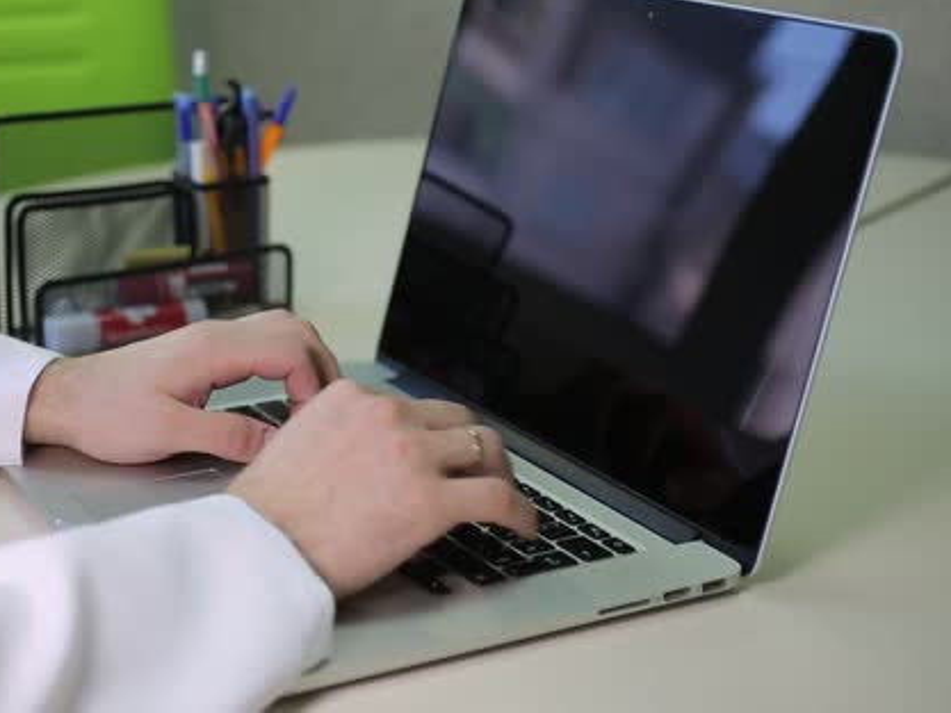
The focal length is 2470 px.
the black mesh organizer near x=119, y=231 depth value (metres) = 1.5
